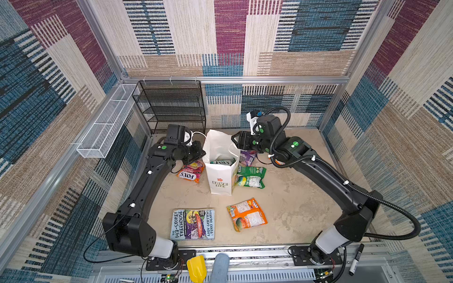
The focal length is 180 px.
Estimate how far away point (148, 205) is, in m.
0.46
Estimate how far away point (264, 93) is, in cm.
108.7
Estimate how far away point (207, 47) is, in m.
0.85
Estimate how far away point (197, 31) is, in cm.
79.7
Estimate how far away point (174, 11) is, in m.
0.74
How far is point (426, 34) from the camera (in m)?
0.60
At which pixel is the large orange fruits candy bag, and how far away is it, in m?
(247, 214), 0.841 m
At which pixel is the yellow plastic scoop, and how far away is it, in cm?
(197, 270), 71.4 cm
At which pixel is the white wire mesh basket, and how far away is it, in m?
(99, 141), 0.718 m
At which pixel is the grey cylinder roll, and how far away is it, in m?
(220, 271), 0.689 m
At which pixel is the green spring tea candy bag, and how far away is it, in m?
(249, 176), 0.972 m
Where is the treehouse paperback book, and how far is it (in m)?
(187, 224), 0.813 m
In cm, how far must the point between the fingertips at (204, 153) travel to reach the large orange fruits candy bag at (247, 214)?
34.8
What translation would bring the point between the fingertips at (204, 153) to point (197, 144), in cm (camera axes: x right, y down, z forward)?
-1.6, -3.8, -10.1
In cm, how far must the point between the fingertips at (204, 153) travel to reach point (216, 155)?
21.8
